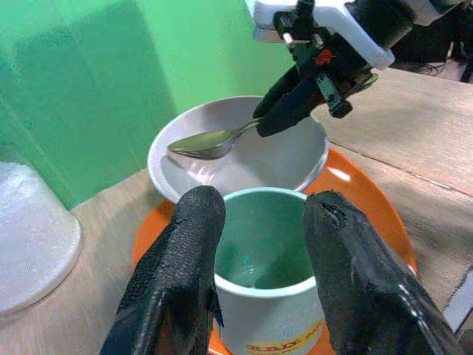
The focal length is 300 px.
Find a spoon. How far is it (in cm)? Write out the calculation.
Location: (208, 146)
Opposite edges: (214, 131), (220, 157)
Size in pixels = sqrt((220 - 214)^2 + (157 - 131)^2) = 27 px
Actual size ≈ 2.7 cm
Distance = focal length * actual size / size in pixels = 300 * 2.7 / 27 = 30.0 cm
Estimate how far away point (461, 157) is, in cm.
33.4
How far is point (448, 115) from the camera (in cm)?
40.2
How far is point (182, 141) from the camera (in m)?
0.31
